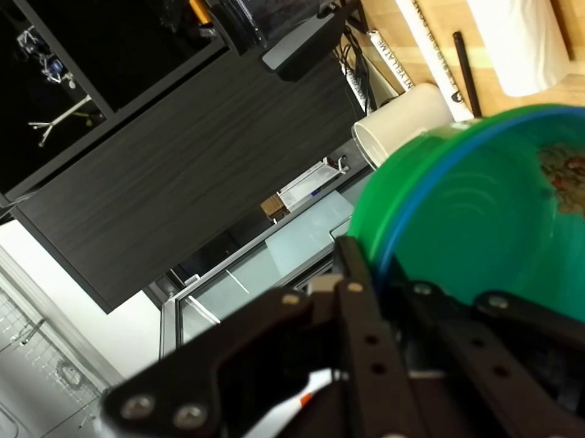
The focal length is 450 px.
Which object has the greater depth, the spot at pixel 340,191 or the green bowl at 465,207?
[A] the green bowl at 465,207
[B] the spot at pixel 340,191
B
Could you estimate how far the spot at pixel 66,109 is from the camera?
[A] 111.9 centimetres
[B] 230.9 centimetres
A
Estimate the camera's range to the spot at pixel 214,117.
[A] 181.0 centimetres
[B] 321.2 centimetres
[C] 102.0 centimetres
C
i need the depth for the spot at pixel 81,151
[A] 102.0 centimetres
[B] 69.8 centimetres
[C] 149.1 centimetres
A
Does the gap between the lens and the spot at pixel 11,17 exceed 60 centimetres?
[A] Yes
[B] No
A
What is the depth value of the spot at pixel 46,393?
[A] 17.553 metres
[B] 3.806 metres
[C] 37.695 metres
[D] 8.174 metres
B
